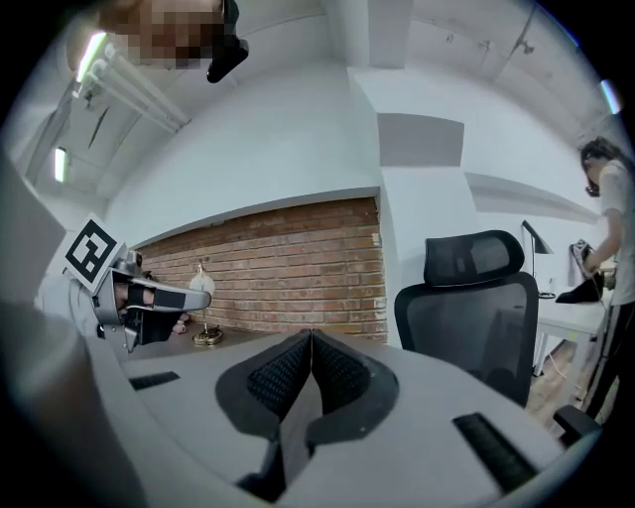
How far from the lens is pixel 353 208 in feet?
2.400

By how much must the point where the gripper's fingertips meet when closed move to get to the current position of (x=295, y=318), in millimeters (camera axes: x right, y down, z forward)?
(-96, 275, 614)

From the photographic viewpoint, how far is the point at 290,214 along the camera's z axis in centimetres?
79.0

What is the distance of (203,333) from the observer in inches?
23.23

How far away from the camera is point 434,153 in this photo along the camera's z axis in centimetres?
45.7

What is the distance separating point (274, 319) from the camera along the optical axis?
74.0 cm

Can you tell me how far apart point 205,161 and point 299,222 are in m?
0.820

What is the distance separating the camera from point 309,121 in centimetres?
68.3

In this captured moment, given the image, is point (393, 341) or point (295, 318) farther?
point (295, 318)

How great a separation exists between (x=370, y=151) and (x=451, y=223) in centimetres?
46.0

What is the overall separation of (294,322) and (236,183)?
0.806 meters

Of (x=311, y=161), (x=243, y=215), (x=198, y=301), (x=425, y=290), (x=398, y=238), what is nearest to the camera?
(x=198, y=301)

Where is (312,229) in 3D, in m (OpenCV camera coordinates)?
(-0.018, -0.127, 0.759)

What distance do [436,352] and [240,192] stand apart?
1.017 metres

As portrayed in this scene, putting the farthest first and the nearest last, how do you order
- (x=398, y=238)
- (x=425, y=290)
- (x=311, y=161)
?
1. (x=311, y=161)
2. (x=398, y=238)
3. (x=425, y=290)

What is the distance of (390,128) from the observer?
0.428m

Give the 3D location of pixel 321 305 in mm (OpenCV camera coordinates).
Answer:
(31, 247, 706)

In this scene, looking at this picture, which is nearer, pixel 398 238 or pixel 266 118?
pixel 398 238

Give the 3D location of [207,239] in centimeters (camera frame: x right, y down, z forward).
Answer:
(-73.0, -10.0, 88.6)

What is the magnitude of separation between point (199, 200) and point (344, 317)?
106.7cm

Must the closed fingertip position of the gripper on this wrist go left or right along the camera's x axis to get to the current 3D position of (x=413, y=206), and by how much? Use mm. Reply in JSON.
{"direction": "right", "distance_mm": 377}

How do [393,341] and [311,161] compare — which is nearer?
[393,341]

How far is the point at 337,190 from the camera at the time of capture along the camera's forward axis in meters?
0.617

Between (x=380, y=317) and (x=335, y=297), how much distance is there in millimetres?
236

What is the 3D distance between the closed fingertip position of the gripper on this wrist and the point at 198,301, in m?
0.150

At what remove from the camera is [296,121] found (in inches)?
27.45

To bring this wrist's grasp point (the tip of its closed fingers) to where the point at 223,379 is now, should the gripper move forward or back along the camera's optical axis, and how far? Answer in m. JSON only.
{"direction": "back", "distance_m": 0.062}
